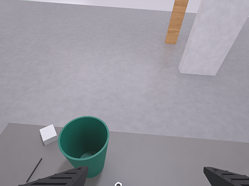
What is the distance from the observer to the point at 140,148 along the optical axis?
1.186 feet

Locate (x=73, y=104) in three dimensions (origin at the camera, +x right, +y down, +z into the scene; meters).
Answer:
(-0.501, 0.116, 1.528)

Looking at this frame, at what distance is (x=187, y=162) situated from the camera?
34.2 centimetres

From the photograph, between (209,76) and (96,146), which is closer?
(96,146)

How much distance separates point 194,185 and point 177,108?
4.315ft

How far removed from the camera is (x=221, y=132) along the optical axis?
4.539ft

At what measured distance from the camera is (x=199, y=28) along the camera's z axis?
1.616 m

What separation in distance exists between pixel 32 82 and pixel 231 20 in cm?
218.2

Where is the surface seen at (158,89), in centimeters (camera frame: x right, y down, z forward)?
(38.0, -4.2, 176.2)

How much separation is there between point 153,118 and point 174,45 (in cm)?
162.4

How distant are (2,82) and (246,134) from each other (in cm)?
248.4

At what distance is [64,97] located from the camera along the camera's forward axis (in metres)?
1.591

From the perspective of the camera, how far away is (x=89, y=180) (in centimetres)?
30.6

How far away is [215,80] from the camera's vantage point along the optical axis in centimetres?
194.7

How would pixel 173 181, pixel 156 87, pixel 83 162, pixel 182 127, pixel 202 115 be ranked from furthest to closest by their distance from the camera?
pixel 156 87 > pixel 202 115 > pixel 182 127 > pixel 173 181 > pixel 83 162

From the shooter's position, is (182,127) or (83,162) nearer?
(83,162)

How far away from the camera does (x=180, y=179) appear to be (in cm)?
31.7
